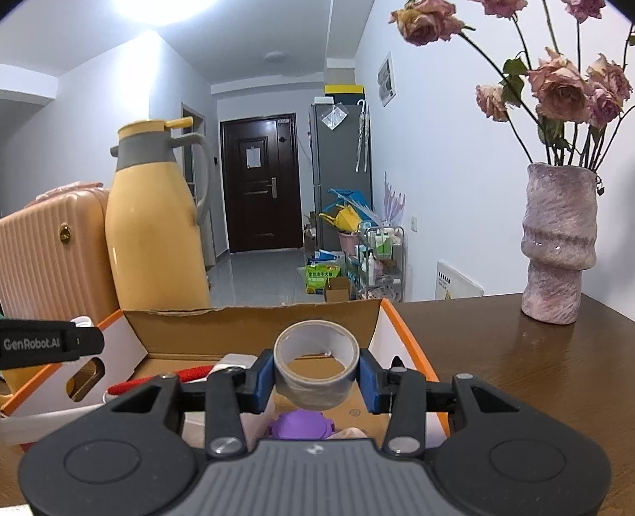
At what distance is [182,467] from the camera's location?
42 mm

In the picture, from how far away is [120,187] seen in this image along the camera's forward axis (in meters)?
0.336

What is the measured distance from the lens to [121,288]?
1.153ft

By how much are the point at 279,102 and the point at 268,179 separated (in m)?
1.226

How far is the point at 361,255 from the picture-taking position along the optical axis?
2243 mm

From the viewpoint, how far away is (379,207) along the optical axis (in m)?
2.571

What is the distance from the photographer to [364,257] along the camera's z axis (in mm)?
2132

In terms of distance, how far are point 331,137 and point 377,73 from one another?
0.811 meters

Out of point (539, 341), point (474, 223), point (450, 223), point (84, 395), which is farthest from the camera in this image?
point (450, 223)

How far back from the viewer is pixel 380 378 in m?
0.098

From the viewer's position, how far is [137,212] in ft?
1.101

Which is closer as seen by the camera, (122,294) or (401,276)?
(122,294)

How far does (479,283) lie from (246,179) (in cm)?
404.6

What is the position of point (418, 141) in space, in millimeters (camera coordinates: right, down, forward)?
(559, -659, 1541)

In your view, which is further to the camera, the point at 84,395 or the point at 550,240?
the point at 550,240

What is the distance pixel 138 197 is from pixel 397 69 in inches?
75.11

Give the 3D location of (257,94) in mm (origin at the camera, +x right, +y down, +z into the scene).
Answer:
(-914, -2548, 4150)
